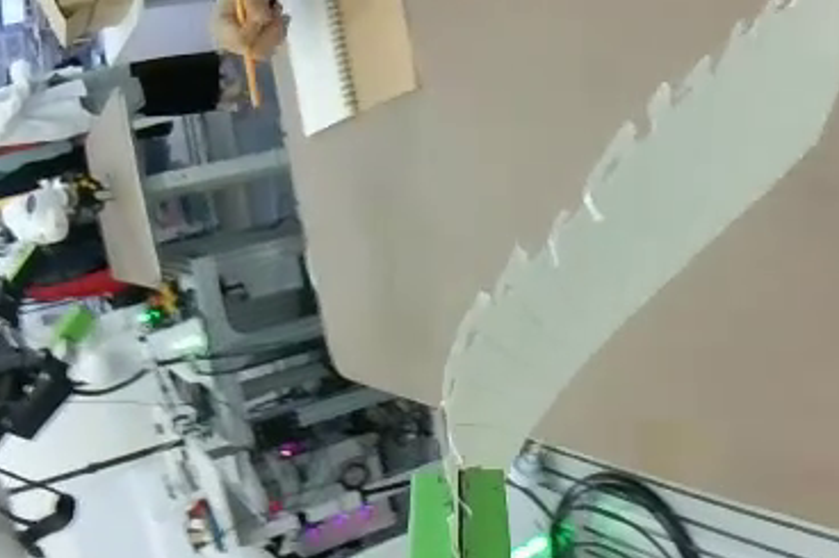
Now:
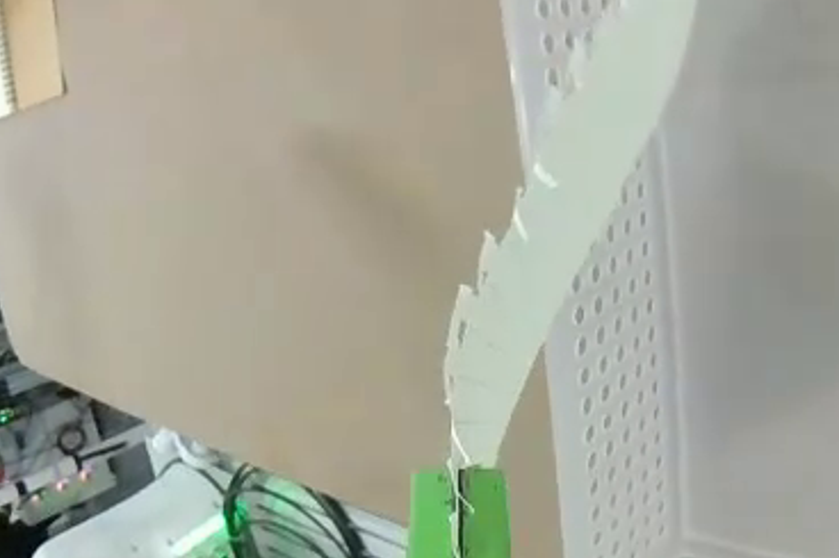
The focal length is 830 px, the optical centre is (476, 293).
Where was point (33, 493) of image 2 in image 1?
[312, 525]
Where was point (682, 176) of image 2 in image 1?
out of view
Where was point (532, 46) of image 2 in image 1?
out of view
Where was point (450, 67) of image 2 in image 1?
out of view
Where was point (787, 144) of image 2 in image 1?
out of view
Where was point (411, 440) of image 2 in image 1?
[828, 422]
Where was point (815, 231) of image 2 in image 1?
out of view
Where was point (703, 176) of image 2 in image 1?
out of view
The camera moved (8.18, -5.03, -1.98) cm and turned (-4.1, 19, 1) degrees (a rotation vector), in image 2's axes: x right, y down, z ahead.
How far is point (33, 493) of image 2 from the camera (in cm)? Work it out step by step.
Same point in image 1: (312, 525)
Lens distortion: too large to triangulate
Depth by eye: about 271.3 cm
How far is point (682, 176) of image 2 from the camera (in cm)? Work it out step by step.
Same point in image 1: out of view, so can't triangulate
Depth by eye: about 31.8 cm
